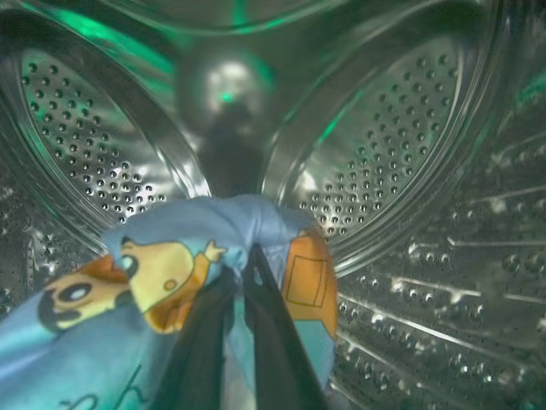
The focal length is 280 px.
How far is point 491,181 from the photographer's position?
0.834 feet

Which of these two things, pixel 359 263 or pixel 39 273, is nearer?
pixel 39 273

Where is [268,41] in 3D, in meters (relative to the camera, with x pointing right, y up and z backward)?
(-0.004, 0.146, -0.241)

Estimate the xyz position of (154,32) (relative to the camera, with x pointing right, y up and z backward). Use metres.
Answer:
(-0.103, 0.150, -0.224)

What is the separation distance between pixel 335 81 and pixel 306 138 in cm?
6.2

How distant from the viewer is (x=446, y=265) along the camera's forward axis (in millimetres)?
271

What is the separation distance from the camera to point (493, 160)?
0.253 metres

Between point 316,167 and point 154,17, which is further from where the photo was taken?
point 316,167

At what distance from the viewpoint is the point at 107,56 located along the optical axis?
23.7 cm

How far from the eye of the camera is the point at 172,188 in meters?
0.319

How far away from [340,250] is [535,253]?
0.170m

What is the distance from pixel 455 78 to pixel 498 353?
228 mm

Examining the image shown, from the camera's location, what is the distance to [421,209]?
301mm

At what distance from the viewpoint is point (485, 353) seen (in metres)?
0.215

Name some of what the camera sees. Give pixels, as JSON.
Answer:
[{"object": "clothes", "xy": [71, 347]}, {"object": "perforated steel drum", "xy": [99, 159]}]

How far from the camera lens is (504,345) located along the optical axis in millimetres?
208

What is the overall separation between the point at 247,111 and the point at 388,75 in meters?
0.140
